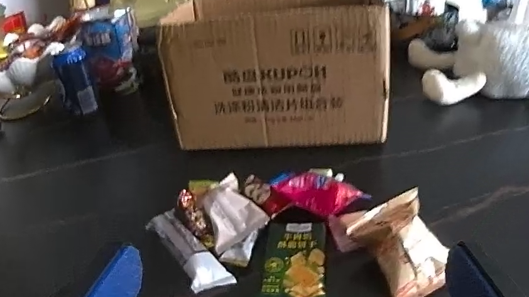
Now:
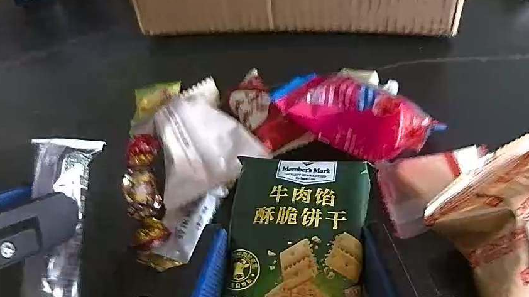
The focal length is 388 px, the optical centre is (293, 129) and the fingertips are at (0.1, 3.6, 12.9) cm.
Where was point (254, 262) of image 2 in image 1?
[279, 261]
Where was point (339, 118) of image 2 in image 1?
[307, 193]
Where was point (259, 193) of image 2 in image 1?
[279, 236]
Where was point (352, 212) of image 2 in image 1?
[319, 241]
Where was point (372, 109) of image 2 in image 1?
[323, 187]
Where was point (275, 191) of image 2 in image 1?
[286, 235]
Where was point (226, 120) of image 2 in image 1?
[243, 200]
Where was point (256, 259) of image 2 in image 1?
[280, 260]
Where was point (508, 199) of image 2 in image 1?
[389, 222]
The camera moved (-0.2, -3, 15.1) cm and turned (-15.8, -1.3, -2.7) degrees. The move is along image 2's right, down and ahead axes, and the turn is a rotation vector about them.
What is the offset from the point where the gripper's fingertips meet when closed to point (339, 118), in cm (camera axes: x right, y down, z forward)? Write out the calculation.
Match in image 1: (307, 193)
Lens distortion: small
With the camera's turn undone = (307, 193) rotated by (15.8, 1.3, 2.7) degrees = (315, 86)
Disparity in y = 86 − 118 = -32 px
Pixels from centre = 86 − 129 = -43 px
Depth = (focal length × move down − pixels from centre × move ahead) / disparity = (388 × (-3) − (-43) × 15.1) / (-32) = (-1164 − (-649.3)) / (-32) = -514.7 / (-32) = 16.1 cm
Right of the camera = (x − centre x) × depth / focal length = (339 − 293) × 16.1 / 388 = 1.9 cm
Down from the camera = (y − centre y) × depth / focal length = (118 − 129) × 16.1 / 388 = -0.5 cm
From the fingertips = (right, down, depth) − fingertips = (1.9, -0.5, 16.1) − (0.1, 3.6, 12.9) = (1.8, -4.1, 3.2) cm
Between the fingers? no
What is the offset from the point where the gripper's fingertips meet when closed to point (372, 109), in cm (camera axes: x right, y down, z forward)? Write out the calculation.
Match in image 1: (323, 187)
Lens distortion: small
With the camera's turn undone = (323, 187) rotated by (15.8, 1.3, 2.7) degrees = (332, 81)
Disparity in x = 332 − 372 = -40 px
Pixels from centre = 332 − 293 = 39 px
Depth = (focal length × move right − pixels from centre × move ahead) / disparity = (388 × (-0.2) − 39 × 15.1) / (-40) = (-77.6 − 588.9) / (-40) = -666.5 / (-40) = 16.7 cm
Right of the camera = (x − centre x) × depth / focal length = (372 − 293) × 16.7 / 388 = 3.4 cm
Down from the camera = (y − centre y) × depth / focal length = (109 − 129) × 16.7 / 388 = -0.9 cm
From the fingertips = (right, down, depth) − fingertips = (3.4, -0.9, 16.7) − (0.1, 3.6, 12.9) = (3.3, -4.5, 3.8) cm
Between the fingers? no
